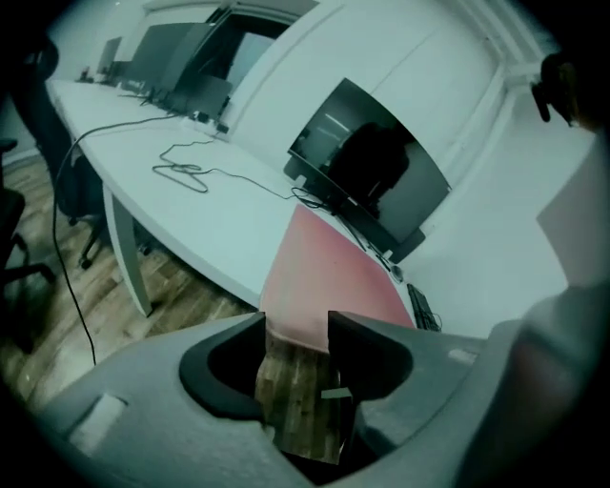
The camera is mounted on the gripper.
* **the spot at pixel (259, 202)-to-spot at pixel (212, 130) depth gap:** 17 cm
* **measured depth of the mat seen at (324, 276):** 23 cm
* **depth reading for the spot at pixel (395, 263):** 77 cm
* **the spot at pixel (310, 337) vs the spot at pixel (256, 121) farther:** the spot at pixel (256, 121)
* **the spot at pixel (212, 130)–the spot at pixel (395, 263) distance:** 115 cm
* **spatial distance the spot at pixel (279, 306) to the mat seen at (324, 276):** 11 cm
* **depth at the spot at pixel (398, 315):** 31 cm
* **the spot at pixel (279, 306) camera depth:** 14 cm
